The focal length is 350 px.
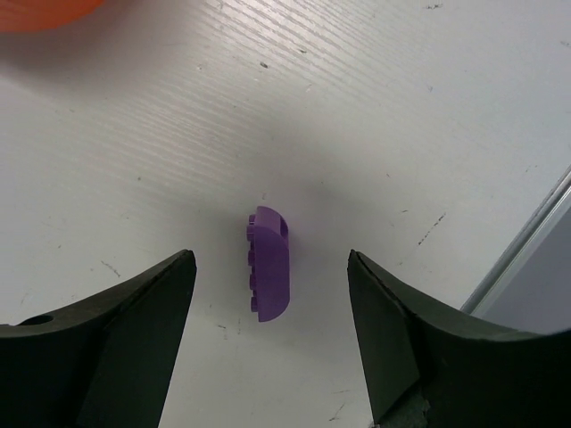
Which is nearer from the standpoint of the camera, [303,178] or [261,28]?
[261,28]

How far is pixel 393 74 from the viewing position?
0.190m

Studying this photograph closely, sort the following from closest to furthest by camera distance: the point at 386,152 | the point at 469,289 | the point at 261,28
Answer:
the point at 261,28 < the point at 386,152 < the point at 469,289

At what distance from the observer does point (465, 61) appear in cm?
18.8

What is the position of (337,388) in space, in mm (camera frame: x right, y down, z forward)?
(41, 133, 273)

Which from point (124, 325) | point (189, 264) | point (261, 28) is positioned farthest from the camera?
point (261, 28)

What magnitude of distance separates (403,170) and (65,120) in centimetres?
19.8

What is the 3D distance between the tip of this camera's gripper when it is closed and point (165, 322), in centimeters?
5.2

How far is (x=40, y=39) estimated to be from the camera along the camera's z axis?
0.181 metres

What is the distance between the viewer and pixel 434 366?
0.211ft

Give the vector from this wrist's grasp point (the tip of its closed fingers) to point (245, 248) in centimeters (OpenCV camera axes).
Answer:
(-2.0, 0.2, 7.7)

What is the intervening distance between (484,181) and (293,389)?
0.203 meters

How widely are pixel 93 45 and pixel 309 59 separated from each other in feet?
0.375

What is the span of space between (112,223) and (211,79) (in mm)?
108

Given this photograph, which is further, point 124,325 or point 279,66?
point 279,66

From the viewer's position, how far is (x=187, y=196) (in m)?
0.213

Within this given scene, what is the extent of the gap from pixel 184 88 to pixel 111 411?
161mm

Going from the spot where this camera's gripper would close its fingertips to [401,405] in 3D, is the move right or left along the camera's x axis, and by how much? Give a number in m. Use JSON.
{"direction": "right", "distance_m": 0.034}

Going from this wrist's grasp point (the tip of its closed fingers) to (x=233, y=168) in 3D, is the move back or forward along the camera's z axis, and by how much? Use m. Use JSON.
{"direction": "forward", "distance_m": 0.058}

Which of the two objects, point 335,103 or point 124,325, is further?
point 335,103

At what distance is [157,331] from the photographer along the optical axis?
106 mm

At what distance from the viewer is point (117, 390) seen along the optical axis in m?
0.081

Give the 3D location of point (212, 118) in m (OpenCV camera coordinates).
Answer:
(-0.041, -0.057, 0.197)

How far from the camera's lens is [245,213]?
0.218 meters

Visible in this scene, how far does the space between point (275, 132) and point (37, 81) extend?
5.19 inches

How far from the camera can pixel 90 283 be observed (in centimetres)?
23.5

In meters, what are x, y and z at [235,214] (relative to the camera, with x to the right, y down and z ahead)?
(-0.031, -0.003, 0.218)
